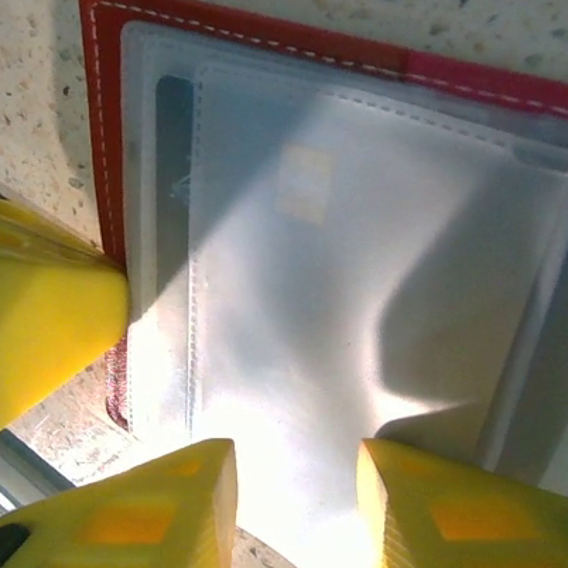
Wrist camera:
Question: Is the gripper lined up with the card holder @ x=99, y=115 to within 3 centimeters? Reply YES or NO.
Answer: NO

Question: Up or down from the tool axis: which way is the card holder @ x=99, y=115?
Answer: Move the gripper up.

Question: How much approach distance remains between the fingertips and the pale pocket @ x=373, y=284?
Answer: 7 millimeters ahead.

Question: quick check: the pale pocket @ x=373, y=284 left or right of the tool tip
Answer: I'd say right.

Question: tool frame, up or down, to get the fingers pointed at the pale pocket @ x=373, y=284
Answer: Shift up.

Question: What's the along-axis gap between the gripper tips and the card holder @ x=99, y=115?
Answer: Something like 41 millimeters.

